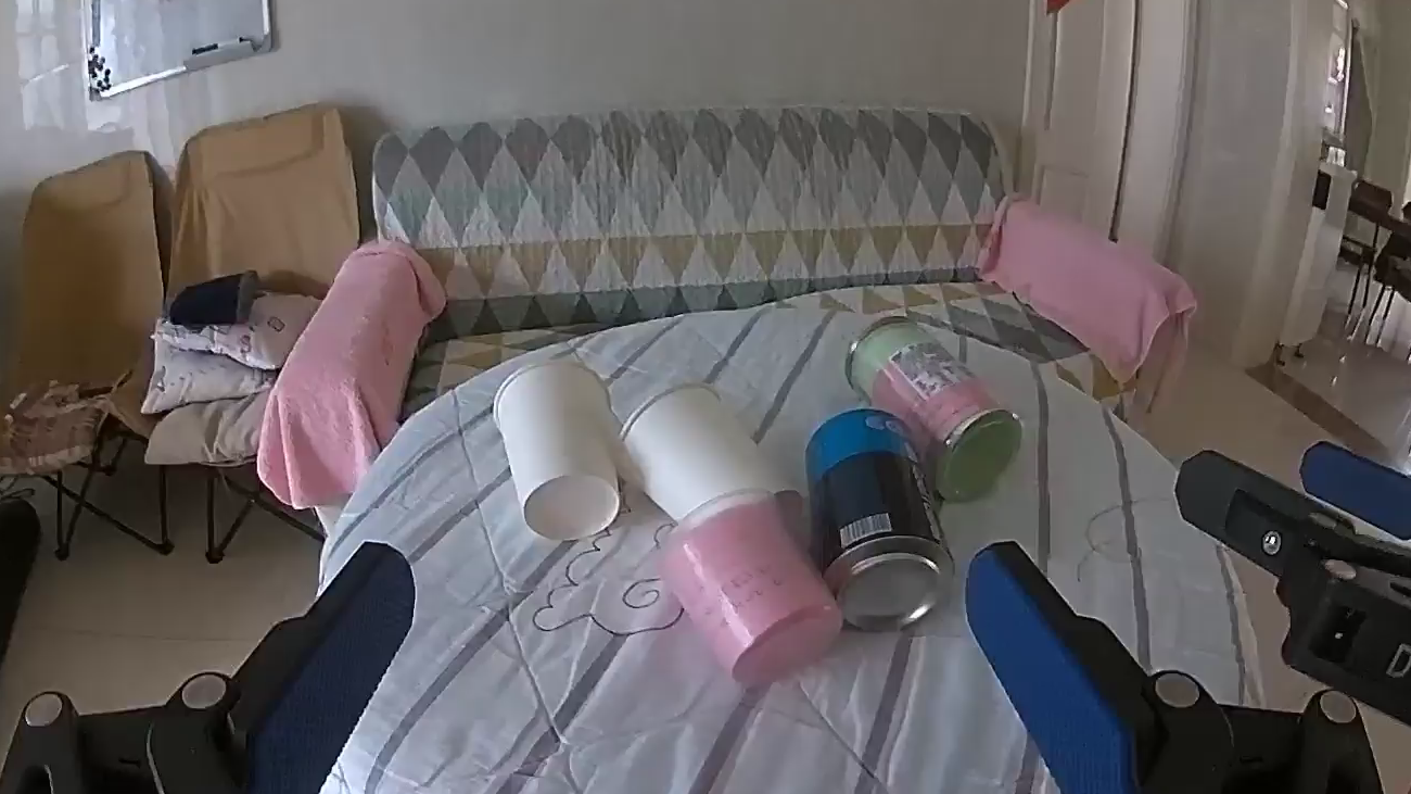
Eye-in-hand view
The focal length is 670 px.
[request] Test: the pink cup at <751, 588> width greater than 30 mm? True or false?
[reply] True
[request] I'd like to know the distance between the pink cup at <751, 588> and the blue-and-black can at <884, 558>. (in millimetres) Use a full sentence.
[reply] The vector from the pink cup at <751, 588> to the blue-and-black can at <884, 558> has a length of 61 mm.
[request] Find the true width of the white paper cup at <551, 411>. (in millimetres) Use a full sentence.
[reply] The estimated width of the white paper cup at <551, 411> is 58 mm.
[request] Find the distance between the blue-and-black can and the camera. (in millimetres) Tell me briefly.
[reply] The blue-and-black can sits 272 mm from the camera.
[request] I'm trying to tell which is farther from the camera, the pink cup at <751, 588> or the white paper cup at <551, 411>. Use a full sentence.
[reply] Out of the pink cup at <751, 588> and the white paper cup at <551, 411>, the one further from the camera is the white paper cup.
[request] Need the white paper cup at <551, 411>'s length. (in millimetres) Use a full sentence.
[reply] The physical length of the white paper cup at <551, 411> comes to roughly 106 mm.
